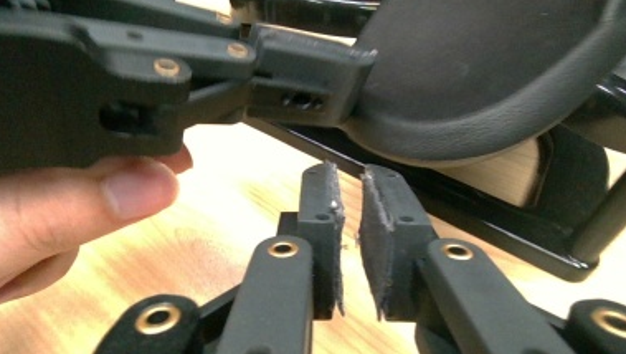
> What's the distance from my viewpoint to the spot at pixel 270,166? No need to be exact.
10 inches.
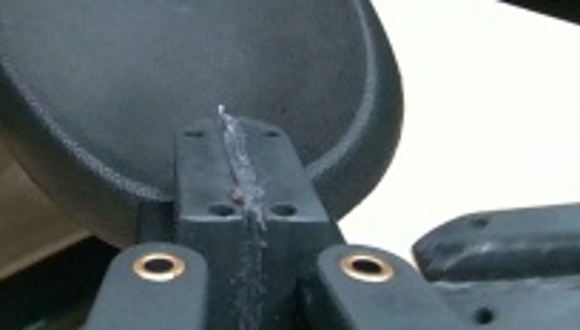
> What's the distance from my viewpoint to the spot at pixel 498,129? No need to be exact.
13 inches.
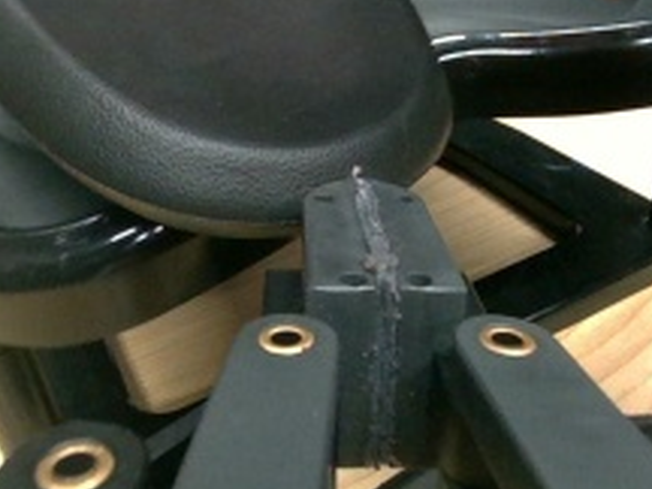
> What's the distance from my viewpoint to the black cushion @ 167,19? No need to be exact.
6 inches.
